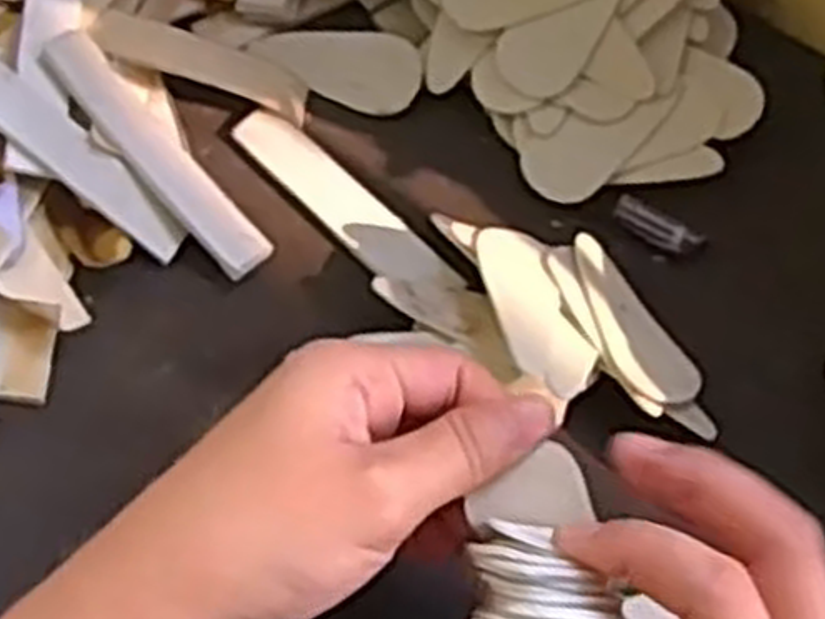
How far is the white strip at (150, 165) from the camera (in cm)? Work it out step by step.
Opposite edges: (51, 39), (256, 269)
Actual size ≈ 11.0 cm
Size in the image = √((256 - 51)² + (269 - 39)²) = 308 px
Focal length ≈ 1260 px
Distance from the camera = focal length · actual size / size in the image = 1260 · 11.0 / 308 = 45.0 cm
